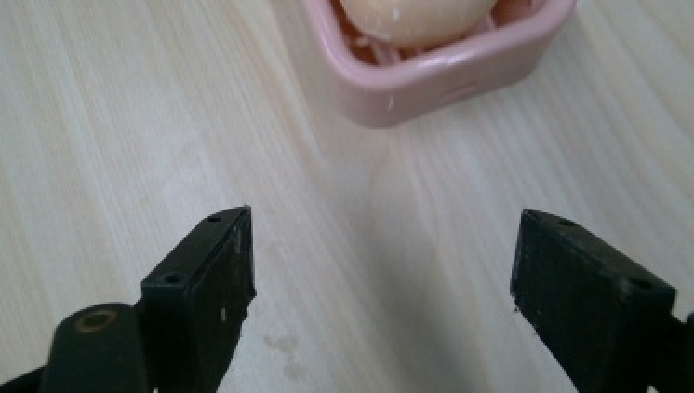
Checking pixel column 140, row 215 against the dish @ column 434, row 67, the one with less depth is the dish @ column 434, row 67.
Of the two, pixel column 350, row 103 and pixel column 551, row 339, the one nearest the camera is pixel column 551, row 339.
From the dish @ column 434, row 67 to pixel column 350, row 103 it is 0.032 m.
Given pixel column 192, row 306 and pixel column 562, row 53, the farther one from the lens is pixel column 562, row 53.
Of pixel column 508, row 138 and pixel column 456, row 40, the camera is farther from pixel column 508, row 138.
Pixel column 508, row 138 lies at a distance from pixel column 562, row 53 of about 0.040 m.
In the real scene, pixel column 192, row 306 and pixel column 551, row 339 are separated by 0.070 m, point to point.
